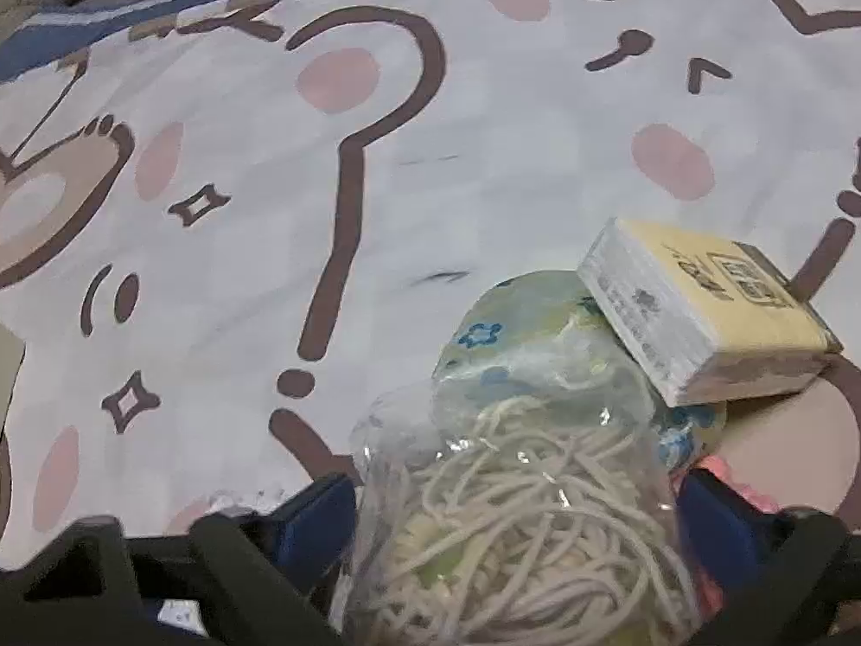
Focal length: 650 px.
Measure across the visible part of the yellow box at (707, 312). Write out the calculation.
Physical size ≈ 6.5 cm
Opposite edges: (638, 220), (769, 394)
Size in the image = √((769 - 638)² + (394 - 220)²) = 218 px
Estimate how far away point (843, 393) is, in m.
0.200
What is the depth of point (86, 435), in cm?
23.0
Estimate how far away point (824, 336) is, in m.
0.189
